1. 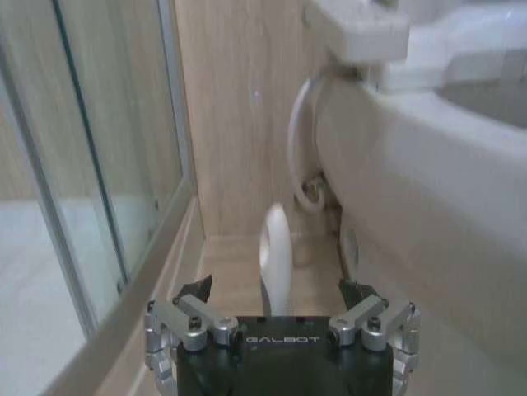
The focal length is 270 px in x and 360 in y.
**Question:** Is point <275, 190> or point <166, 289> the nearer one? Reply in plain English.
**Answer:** Looks like point <166, 289>.

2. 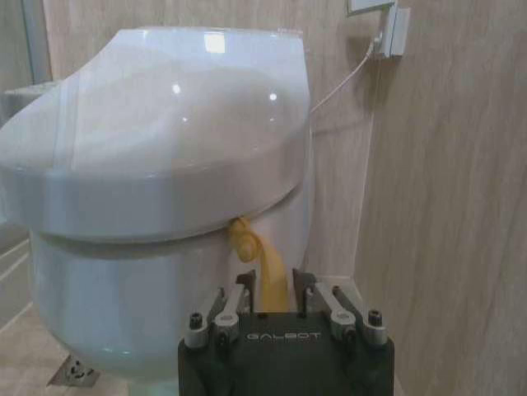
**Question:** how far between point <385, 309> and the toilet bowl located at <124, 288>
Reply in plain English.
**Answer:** Straight line: 63.9 cm.

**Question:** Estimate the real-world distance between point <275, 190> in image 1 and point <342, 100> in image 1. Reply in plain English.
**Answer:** 33.9 cm or so.

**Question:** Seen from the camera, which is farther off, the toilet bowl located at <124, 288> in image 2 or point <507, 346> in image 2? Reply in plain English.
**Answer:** point <507, 346> in image 2

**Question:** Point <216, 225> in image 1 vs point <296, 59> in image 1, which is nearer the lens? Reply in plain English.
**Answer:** Point <296, 59> in image 1 is nearer.

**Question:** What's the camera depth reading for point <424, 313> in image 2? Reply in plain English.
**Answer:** It's about 53.6 cm away.

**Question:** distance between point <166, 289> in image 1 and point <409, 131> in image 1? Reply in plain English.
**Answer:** approx 53.4 cm

